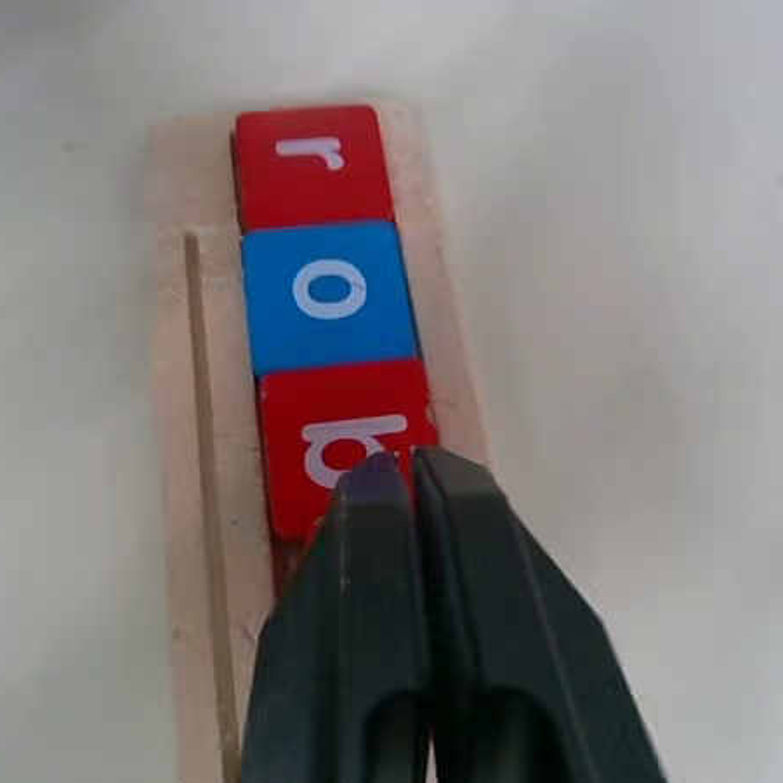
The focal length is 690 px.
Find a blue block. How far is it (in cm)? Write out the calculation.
Position in the image: (328, 302)
Opposite edges: (247, 305), (405, 285)
Size in the image = sqrt((405 - 247)^2 + (305 - 285)^2) = 159 px
Actual size: about 3.0 cm
Distance = focal length * actual size / size in the image = 690 * 3.0 / 159 = 13.0 cm
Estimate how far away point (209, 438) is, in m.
0.13
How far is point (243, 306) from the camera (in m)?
0.14
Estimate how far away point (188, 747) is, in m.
0.11
